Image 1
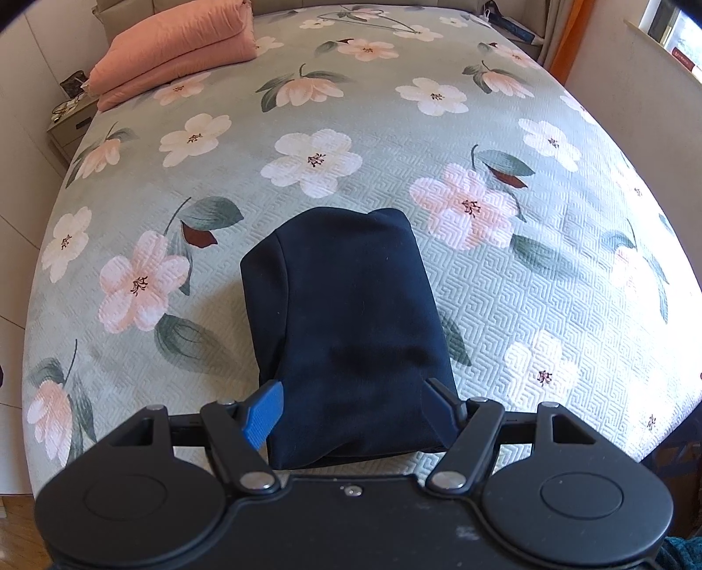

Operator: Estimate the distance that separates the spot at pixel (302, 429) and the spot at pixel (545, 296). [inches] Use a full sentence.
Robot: A string stretched from the spot at pixel (302, 429) to the spot at pixel (545, 296) would measure 18.3 inches.
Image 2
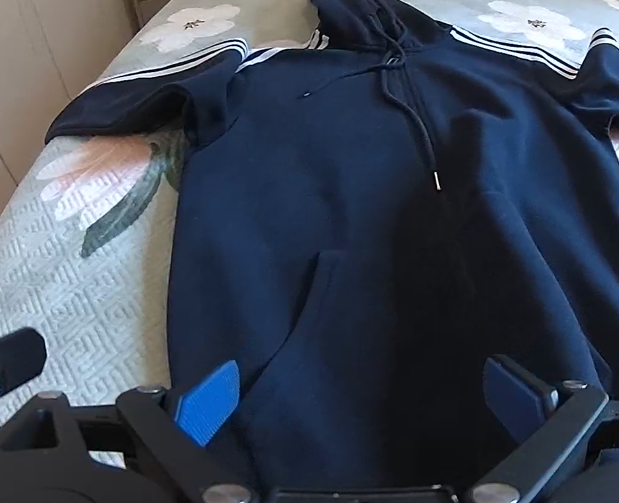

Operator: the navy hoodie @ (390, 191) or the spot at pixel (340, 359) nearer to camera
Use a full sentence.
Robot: For the navy hoodie @ (390, 191) versus the spot at pixel (340, 359), closer to the camera is the spot at pixel (340, 359).
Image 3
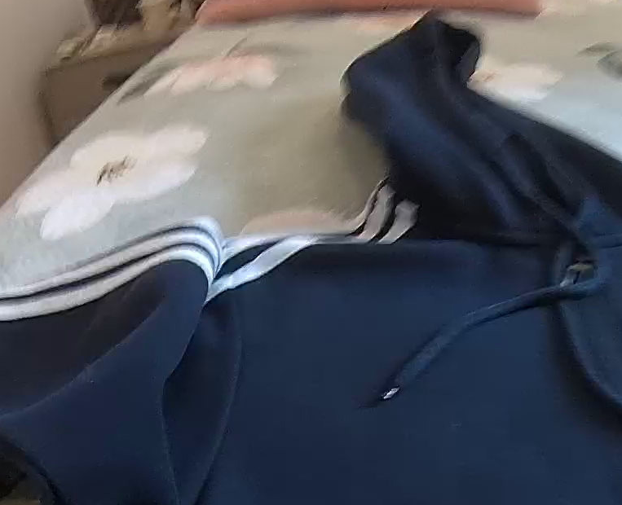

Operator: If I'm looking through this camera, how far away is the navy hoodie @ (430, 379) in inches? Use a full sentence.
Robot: In this image, the depth of the navy hoodie @ (430, 379) is roughly 11.7 inches.
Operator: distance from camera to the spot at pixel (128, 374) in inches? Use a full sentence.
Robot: The distance from the camera to the spot at pixel (128, 374) comes out to 9.4 inches.
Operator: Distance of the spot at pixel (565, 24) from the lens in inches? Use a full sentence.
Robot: Relative to the camera, the spot at pixel (565, 24) sits at a depth of 37.0 inches.
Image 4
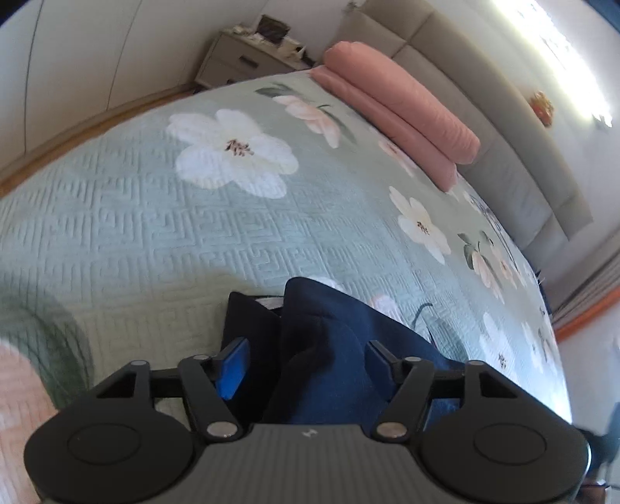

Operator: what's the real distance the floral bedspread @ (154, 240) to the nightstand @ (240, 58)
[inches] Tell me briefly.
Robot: Straight-line distance, the floral bedspread @ (154, 240) to the nightstand @ (240, 58): 53.9 inches.
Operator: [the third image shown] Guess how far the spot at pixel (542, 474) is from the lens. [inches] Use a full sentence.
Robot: The spot at pixel (542, 474) lies at roughly 9.4 inches from the camera.
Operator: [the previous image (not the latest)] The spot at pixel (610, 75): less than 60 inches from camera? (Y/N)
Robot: Y
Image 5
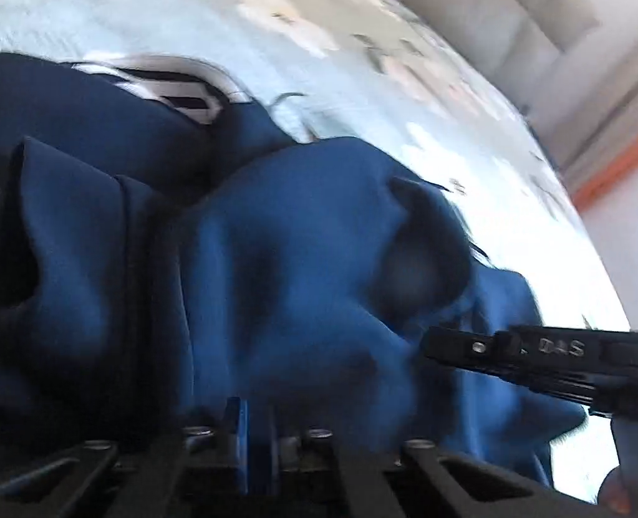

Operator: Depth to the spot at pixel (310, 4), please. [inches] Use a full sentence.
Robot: The spot at pixel (310, 4) is at a depth of 27.7 inches.
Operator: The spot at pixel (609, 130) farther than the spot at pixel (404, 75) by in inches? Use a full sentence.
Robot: How much farther the spot at pixel (609, 130) is than the spot at pixel (404, 75) from the camera: 43.0 inches.
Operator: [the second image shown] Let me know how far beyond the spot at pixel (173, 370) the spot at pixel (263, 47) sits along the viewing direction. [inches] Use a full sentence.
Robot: Seen from the camera, the spot at pixel (263, 47) lies further off than the spot at pixel (173, 370) by about 13.3 inches.
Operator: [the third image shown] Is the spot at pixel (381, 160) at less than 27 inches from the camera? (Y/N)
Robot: Y
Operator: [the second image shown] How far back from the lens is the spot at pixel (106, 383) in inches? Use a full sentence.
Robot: The distance from the camera to the spot at pixel (106, 383) comes out to 13.7 inches.
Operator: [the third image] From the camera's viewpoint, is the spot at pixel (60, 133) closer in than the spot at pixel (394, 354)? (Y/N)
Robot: N
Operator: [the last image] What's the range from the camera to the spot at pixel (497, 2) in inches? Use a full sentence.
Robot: The spot at pixel (497, 2) is at a depth of 58.6 inches.
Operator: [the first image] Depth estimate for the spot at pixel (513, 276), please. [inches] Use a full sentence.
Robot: The spot at pixel (513, 276) sits 21.0 inches from the camera.
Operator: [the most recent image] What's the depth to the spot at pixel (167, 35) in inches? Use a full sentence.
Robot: Seen from the camera, the spot at pixel (167, 35) lies at a depth of 13.6 inches.
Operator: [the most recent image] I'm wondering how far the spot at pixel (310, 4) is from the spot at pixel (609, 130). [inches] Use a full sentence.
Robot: The spot at pixel (609, 130) and the spot at pixel (310, 4) are 73.1 inches apart.
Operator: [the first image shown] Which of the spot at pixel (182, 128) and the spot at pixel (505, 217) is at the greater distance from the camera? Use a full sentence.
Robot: From the camera's viewpoint, the farther of the spot at pixel (182, 128) and the spot at pixel (505, 217) is the spot at pixel (182, 128).
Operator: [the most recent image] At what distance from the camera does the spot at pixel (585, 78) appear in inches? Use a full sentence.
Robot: The range from the camera to the spot at pixel (585, 78) is 75.5 inches.
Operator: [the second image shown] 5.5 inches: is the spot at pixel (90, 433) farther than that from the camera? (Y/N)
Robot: N
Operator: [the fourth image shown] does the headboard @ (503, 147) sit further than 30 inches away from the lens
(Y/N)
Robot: Y
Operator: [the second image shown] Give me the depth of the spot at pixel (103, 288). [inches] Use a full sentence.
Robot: The spot at pixel (103, 288) sits 16.1 inches from the camera.
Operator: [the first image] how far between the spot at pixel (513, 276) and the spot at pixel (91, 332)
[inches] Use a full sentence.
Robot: The distance separating the spot at pixel (513, 276) and the spot at pixel (91, 332) is roughly 31.3 inches.
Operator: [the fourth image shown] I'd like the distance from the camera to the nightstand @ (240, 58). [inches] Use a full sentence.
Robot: In camera coordinates, the nightstand @ (240, 58) has a depth of 42.8 inches.
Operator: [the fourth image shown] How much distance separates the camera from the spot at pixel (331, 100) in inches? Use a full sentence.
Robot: The distance from the camera to the spot at pixel (331, 100) is 27.9 inches.
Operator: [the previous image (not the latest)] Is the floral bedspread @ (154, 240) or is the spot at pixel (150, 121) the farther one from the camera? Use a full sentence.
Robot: Of the floral bedspread @ (154, 240) and the spot at pixel (150, 121), the more remote from the camera is the spot at pixel (150, 121).
